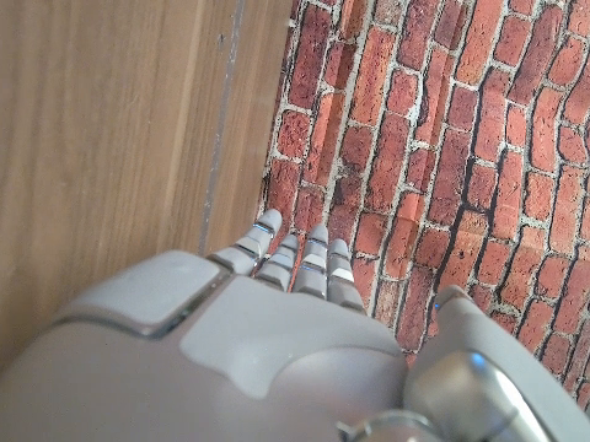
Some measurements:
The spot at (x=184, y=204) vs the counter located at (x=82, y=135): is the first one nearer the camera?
Nope.

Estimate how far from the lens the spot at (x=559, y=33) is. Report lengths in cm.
52.2 cm.

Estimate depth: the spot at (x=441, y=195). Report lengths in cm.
54.4 cm.

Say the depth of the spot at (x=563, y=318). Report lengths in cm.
53.4 cm.

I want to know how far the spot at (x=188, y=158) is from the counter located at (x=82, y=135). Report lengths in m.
0.106 m.

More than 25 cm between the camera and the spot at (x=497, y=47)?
Yep.

